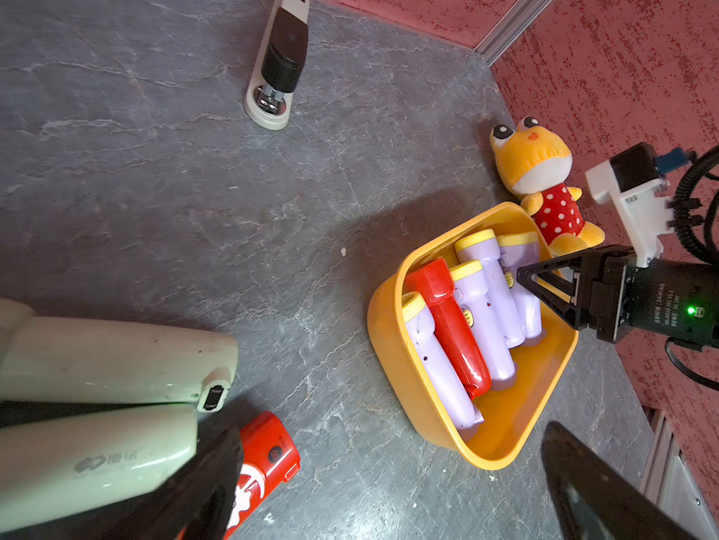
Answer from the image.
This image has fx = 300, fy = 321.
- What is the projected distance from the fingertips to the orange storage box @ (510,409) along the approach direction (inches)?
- 5.0 in.
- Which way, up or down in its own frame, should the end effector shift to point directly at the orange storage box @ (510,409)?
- Down.
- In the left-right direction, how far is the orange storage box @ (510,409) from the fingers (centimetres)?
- 10.7 cm right.
